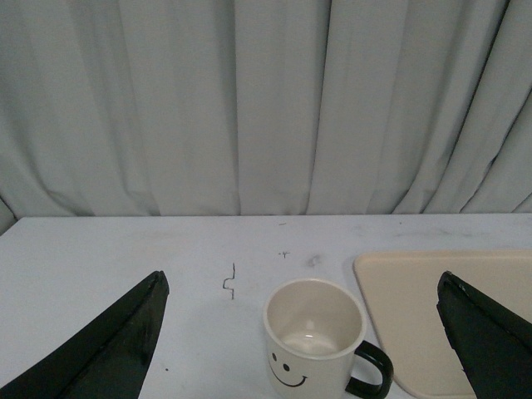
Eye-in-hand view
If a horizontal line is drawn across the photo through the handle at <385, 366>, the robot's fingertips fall above it.
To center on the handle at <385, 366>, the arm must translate right.
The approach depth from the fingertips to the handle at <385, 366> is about 9.8cm.
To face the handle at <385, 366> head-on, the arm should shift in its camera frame down.
